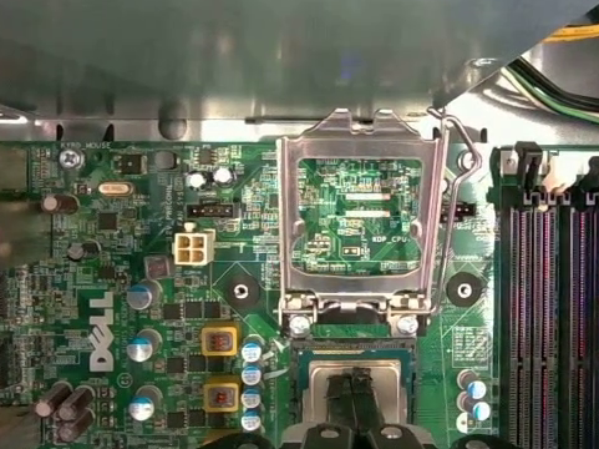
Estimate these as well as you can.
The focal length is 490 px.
point (544, 415) distance from lens = 0.164 metres
measured depth of point (100, 270) = 0.167 metres
farther item, point (232, 4) vs point (10, 76) = point (10, 76)
range point (107, 223) to point (409, 415) = 0.119 metres
point (351, 109) camera range = 0.153 metres
distance from point (100, 270) to point (544, 415) = 0.157 metres
dist point (351, 109) to point (232, 4) = 0.088 metres
point (107, 223) camera depth = 0.167 metres
